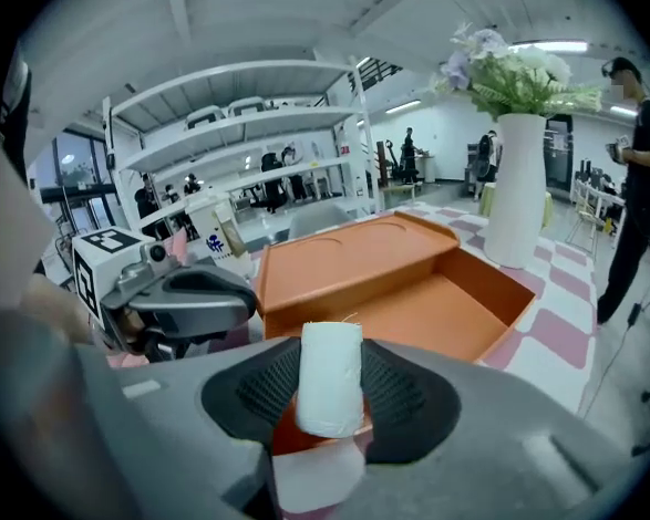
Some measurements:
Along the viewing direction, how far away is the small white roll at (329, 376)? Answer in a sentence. The depth of the small white roll at (329, 376) is 8.5 cm.
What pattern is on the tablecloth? Pink and white checks
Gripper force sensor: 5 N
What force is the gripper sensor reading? 5 N
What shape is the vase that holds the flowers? It is tall and roughly cylindrical.
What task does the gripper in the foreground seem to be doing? Picking up and moving a small white roll
